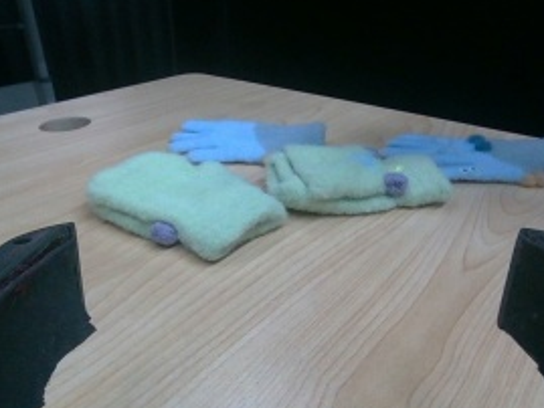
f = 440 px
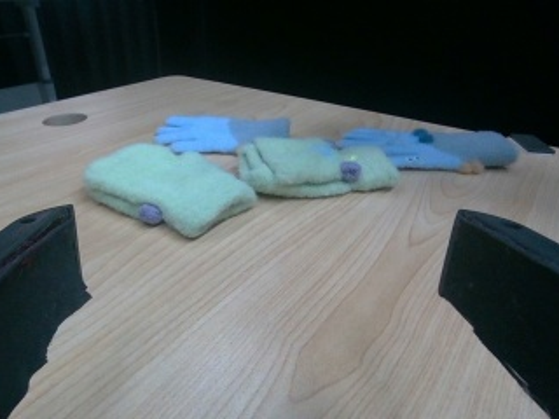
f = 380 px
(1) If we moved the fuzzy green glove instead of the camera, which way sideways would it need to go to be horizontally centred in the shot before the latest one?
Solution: right
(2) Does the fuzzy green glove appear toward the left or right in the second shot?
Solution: left
